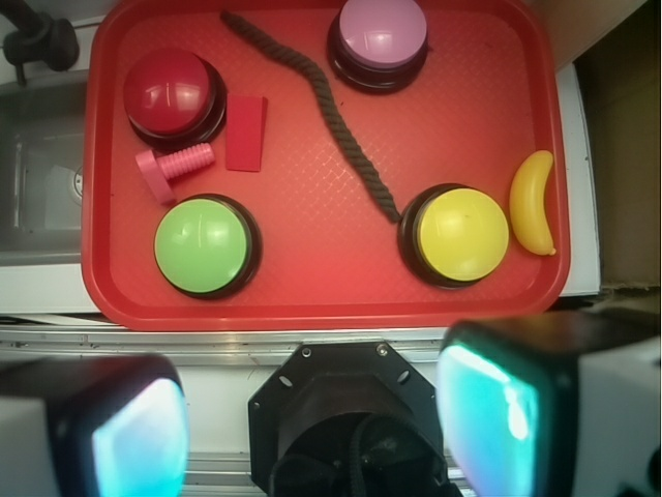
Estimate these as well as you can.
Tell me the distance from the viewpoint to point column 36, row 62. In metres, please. Around 0.294 m
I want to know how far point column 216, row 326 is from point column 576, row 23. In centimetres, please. Around 39.3 cm
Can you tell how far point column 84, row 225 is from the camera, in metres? Around 0.277 m
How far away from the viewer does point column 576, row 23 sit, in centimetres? Around 25.4 cm
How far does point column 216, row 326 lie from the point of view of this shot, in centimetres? Around 27.9 cm
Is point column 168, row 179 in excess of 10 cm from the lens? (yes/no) Yes
